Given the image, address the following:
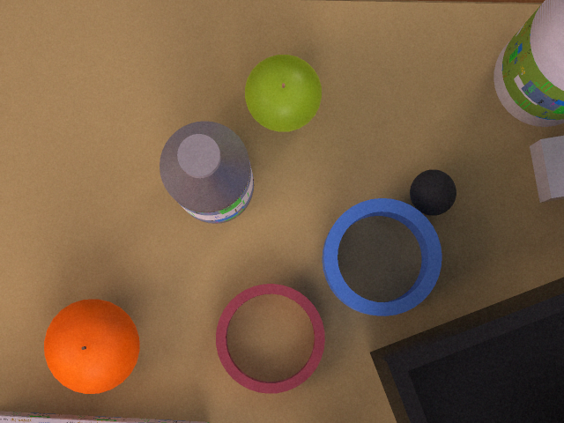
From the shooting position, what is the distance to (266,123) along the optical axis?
1.018m

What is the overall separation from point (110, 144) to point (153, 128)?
0.040 metres

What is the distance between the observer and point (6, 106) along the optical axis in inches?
41.72

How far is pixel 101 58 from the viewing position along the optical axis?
1063 mm

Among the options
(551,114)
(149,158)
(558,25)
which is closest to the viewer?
(558,25)

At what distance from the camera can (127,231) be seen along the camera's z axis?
1.051m

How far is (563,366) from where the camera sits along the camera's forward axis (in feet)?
3.411

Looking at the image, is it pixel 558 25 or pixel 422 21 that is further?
pixel 422 21

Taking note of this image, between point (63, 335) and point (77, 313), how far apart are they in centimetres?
2.2

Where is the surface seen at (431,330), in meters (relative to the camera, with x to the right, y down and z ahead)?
(0.128, 0.101, 1.024)

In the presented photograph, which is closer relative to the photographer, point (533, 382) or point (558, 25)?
point (558, 25)

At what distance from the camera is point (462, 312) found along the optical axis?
104.6 centimetres

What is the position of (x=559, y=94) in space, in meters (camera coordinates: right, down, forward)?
(0.213, -0.090, 0.920)

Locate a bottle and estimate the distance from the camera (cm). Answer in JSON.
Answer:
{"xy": [207, 172], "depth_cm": 84.0}

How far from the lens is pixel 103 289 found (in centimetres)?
104.8

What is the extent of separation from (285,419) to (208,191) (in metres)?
0.257

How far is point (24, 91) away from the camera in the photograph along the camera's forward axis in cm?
106.1

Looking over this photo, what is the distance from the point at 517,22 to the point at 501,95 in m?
0.072
